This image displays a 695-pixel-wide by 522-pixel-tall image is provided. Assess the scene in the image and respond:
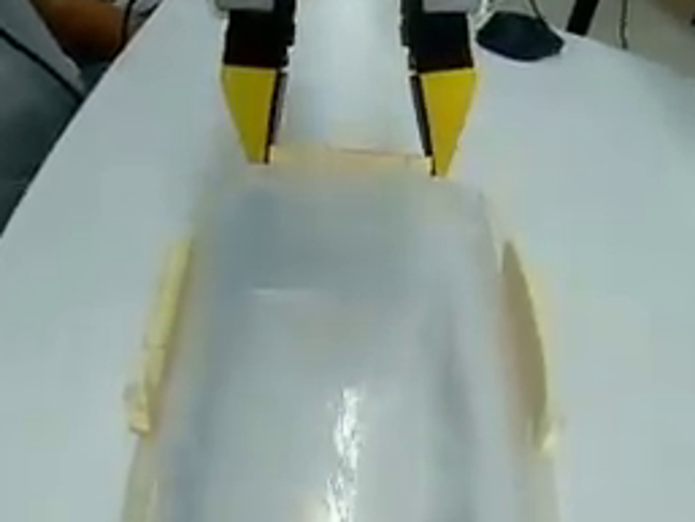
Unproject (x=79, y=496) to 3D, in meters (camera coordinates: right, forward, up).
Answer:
(-0.102, 0.185, -0.084)

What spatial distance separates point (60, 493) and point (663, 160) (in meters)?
0.476

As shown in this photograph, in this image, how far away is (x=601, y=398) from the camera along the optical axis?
0.244 meters

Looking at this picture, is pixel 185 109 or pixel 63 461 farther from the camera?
pixel 185 109

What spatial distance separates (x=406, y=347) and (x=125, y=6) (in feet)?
2.522

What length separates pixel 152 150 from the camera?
0.337m

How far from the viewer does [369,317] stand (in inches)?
8.68

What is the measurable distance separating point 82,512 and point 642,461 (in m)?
0.240

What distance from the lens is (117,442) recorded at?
0.665 feet

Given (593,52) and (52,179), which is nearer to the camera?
(52,179)

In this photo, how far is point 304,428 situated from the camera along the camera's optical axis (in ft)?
0.608

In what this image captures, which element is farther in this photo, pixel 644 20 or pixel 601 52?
pixel 644 20

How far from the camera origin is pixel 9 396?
0.690 ft

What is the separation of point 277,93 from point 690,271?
0.279 m

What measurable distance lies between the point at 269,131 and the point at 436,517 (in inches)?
6.03

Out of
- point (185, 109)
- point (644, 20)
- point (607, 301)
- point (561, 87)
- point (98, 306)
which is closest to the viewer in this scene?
point (98, 306)

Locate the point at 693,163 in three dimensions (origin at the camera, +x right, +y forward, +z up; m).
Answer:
(0.301, 0.435, 0.103)

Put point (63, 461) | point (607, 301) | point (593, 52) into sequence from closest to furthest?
point (63, 461) < point (607, 301) < point (593, 52)

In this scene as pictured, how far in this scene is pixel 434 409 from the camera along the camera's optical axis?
196mm

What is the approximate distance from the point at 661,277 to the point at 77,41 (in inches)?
29.29

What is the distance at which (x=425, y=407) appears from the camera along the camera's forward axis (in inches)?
7.73

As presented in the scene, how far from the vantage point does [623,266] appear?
31.4cm

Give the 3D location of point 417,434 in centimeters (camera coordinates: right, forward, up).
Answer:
(2.5, 18.8, -5.9)
